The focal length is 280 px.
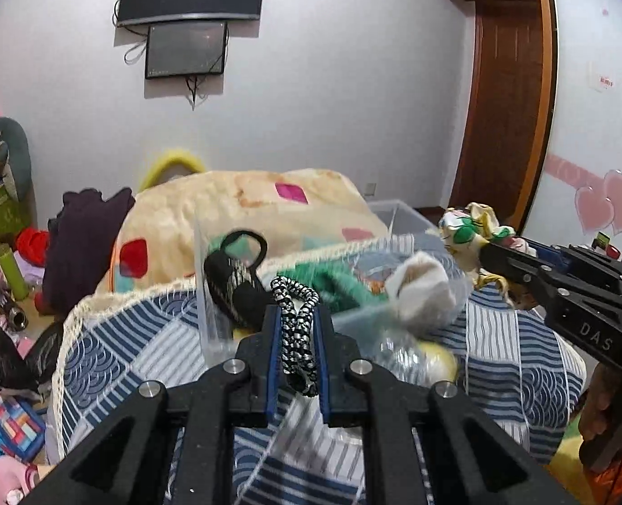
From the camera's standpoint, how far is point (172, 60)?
3.115 ft

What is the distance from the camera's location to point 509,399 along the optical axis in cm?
18.6

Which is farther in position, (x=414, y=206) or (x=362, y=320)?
(x=414, y=206)

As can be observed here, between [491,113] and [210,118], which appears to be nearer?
[210,118]

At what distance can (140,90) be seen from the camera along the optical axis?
1.010 m

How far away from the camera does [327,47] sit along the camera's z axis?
1.266 meters

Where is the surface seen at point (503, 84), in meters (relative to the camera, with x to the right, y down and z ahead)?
(1.465, -1.236, 1.411)

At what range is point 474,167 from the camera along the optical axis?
6.253ft

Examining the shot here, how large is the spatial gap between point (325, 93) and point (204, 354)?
161.5 cm

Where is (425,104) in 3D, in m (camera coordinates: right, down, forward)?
(0.864, -1.084, 1.726)

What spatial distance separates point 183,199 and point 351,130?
51.05 inches

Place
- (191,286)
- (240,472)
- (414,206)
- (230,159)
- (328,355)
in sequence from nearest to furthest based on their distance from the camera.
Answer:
(328,355)
(240,472)
(191,286)
(230,159)
(414,206)

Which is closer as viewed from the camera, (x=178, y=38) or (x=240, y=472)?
(x=240, y=472)

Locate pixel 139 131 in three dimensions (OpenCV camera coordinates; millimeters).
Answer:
(-868, -615, 1117)

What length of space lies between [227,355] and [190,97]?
1414mm

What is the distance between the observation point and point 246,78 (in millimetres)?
1212

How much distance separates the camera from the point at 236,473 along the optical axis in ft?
0.478

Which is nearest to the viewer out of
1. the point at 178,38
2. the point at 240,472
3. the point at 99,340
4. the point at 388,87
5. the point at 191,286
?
the point at 240,472

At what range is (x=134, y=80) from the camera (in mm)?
963

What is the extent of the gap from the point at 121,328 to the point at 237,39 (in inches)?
56.90

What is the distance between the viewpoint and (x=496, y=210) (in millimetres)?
1770

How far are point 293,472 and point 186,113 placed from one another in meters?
1.482
